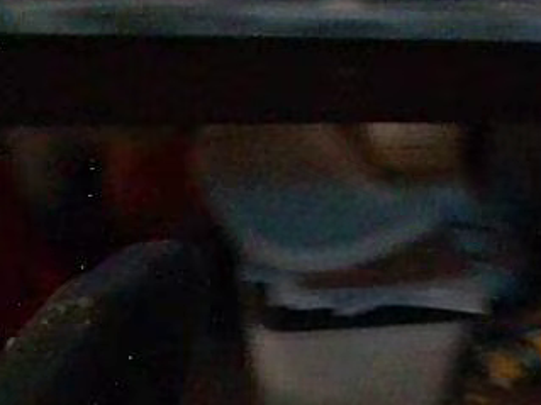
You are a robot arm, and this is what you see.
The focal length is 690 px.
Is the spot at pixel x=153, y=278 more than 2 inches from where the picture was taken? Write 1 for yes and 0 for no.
1
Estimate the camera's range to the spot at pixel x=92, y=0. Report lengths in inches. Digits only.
18.0
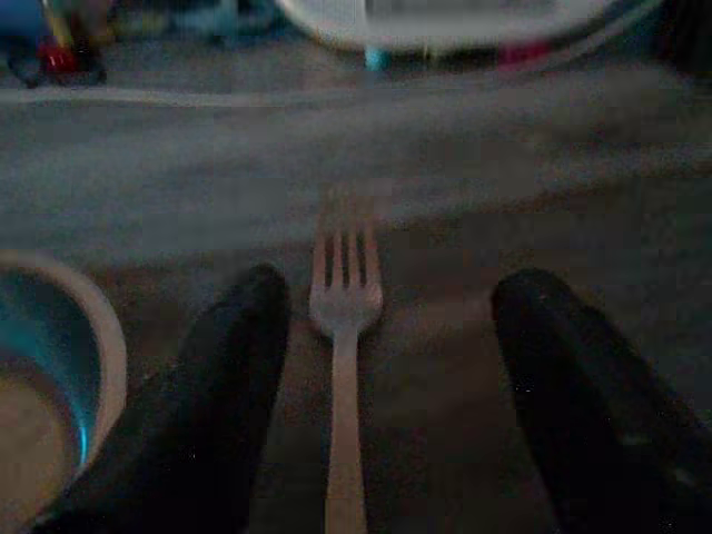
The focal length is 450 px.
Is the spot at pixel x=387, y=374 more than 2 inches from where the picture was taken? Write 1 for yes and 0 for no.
1
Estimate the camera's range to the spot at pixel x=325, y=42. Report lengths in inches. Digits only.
13.4
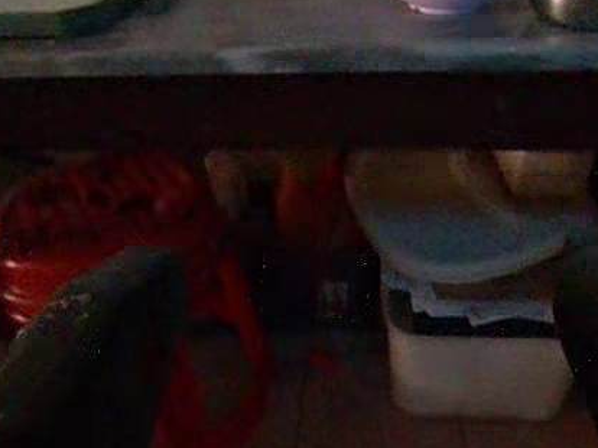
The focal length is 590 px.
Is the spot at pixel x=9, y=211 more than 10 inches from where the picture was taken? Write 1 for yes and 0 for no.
1
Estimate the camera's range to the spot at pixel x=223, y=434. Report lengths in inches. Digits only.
36.3
